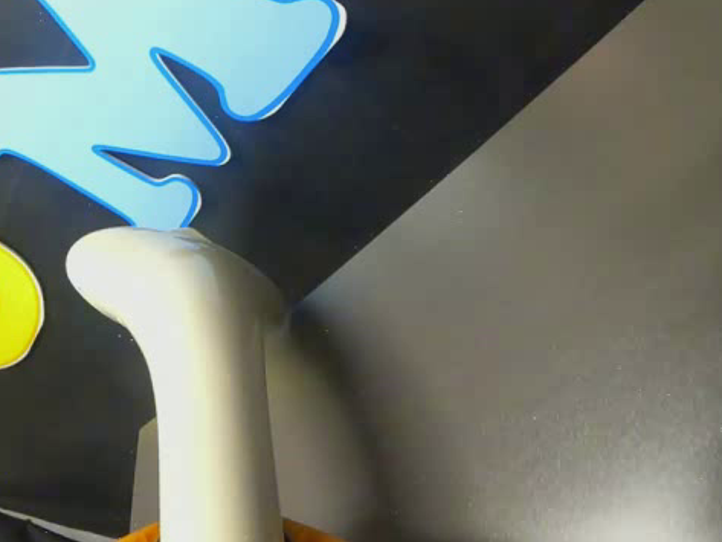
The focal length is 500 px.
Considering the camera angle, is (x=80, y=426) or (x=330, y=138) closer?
(x=330, y=138)

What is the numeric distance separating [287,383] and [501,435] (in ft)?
0.39

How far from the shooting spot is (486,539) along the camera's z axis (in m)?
0.12

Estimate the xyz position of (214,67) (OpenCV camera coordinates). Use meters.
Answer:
(-0.114, -0.204, 0.386)

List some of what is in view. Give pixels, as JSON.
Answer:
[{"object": "bare grey panel", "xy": [680, 319]}]

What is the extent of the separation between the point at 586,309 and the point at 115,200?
0.44 metres

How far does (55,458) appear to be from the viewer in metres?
0.65

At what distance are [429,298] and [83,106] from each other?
38.7cm

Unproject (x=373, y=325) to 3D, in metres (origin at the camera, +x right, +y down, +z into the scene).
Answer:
(0.006, 0.026, 0.208)

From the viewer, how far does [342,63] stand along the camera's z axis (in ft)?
1.31

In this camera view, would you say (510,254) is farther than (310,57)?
No

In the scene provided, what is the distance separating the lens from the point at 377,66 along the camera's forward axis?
0.41 meters

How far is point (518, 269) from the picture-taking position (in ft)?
0.55

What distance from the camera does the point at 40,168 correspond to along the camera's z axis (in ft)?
1.38

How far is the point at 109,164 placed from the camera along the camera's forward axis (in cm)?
42.4

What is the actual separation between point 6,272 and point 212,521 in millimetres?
545

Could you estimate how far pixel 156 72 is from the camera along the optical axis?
1.249 feet

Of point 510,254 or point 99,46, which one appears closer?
point 510,254
